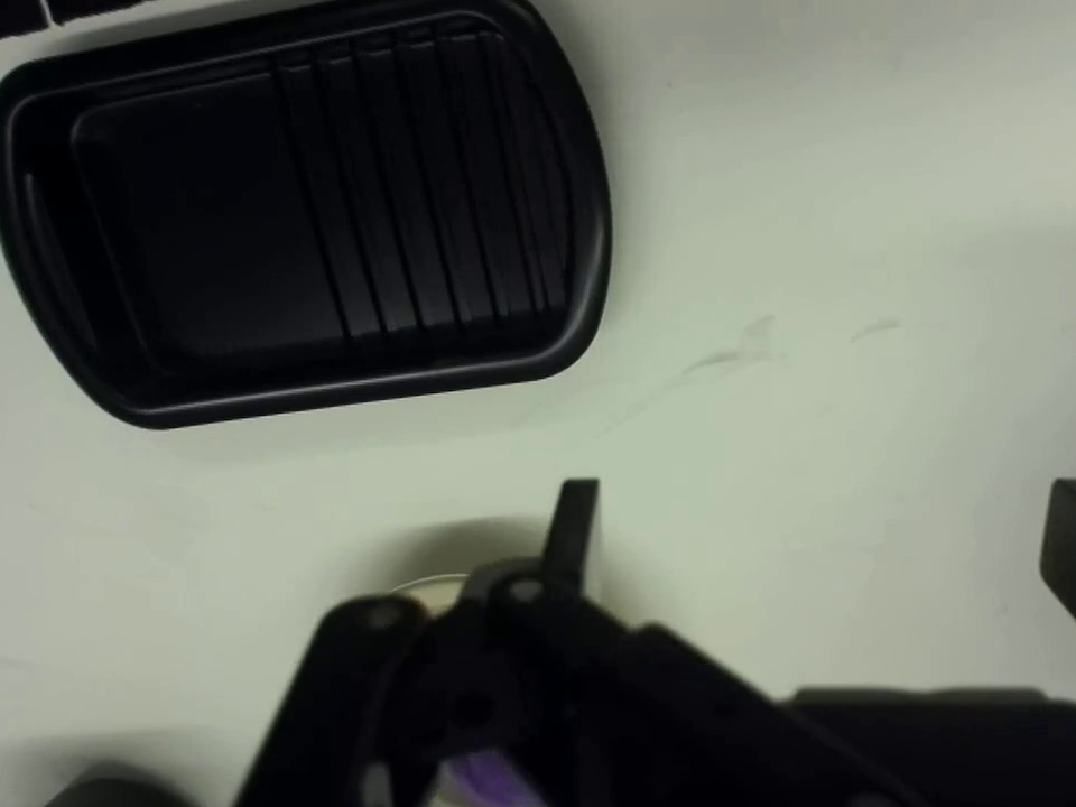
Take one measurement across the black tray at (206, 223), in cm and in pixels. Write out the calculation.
Actual span: about 25.5 cm
Opposite edges: (1, 247), (604, 167)
Span in pixels = sqrt((604 - 1)^2 + (247 - 167)^2) = 608 px
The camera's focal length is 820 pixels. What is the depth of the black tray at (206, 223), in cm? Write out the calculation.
Depth = focal length * actual span / span in pixels = 820 * 25.5 / 608 = 34.4 cm
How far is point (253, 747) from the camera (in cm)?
46.1
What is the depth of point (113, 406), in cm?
36.6
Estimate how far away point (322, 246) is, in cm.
35.6
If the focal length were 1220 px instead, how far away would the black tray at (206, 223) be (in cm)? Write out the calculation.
Depth = focal length * actual span / span in pixels = 1220 * 25.5 / 608 = 51.2 cm
